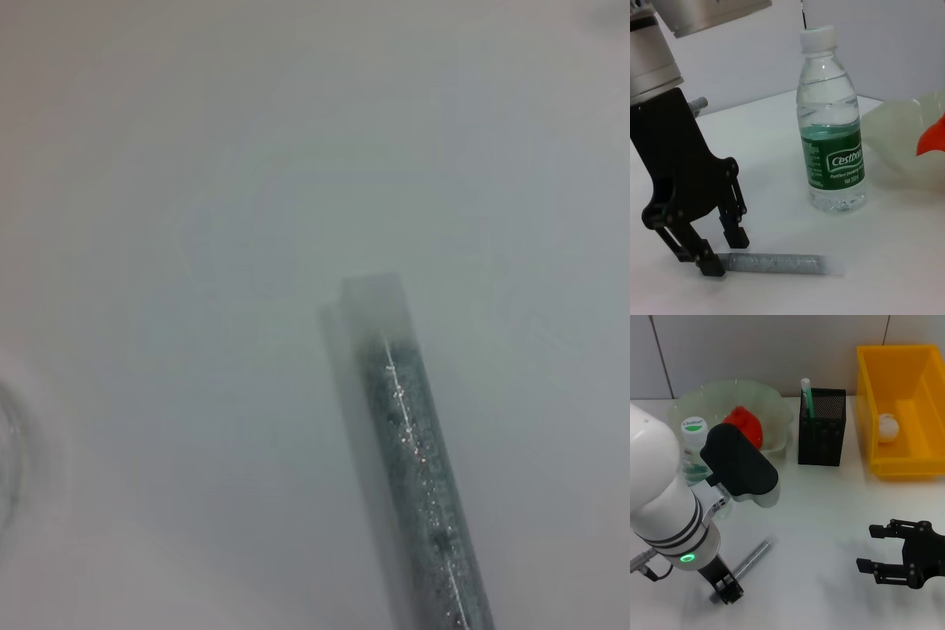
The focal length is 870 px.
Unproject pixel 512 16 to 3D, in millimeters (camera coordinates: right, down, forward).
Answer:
(50, -76, 224)

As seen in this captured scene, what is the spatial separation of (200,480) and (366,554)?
0.137 feet

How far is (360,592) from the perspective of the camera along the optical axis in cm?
19.8

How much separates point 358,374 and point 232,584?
56mm

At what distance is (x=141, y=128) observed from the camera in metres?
0.22

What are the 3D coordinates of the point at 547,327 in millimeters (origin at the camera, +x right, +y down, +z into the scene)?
(55, 3, 209)

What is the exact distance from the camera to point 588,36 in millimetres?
223

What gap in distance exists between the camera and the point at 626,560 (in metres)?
0.20

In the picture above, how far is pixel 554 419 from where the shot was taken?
0.673 feet

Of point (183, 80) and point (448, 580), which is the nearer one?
point (448, 580)

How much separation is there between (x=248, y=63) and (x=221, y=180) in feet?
0.10

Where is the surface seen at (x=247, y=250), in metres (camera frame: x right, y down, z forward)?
(-0.017, -0.016, 0.214)

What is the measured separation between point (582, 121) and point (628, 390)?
0.07 m

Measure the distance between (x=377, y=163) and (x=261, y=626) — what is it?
0.11 m

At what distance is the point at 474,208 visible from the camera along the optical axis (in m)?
0.21

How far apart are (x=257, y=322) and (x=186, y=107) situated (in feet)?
0.19

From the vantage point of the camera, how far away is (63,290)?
8.35 inches

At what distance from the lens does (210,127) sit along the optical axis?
22.0 cm

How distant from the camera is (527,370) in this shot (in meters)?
0.21

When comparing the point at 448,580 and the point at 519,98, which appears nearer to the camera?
the point at 448,580
